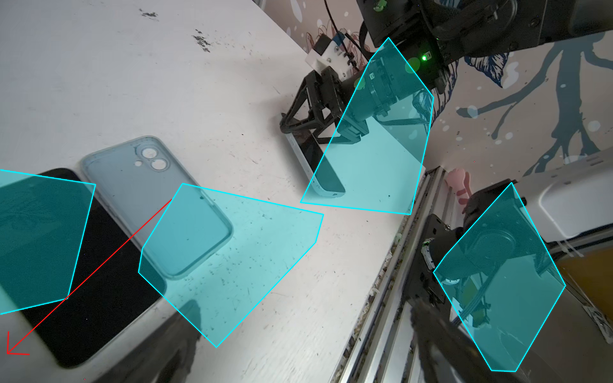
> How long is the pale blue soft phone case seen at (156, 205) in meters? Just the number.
0.154
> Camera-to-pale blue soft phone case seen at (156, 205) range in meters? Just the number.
0.222
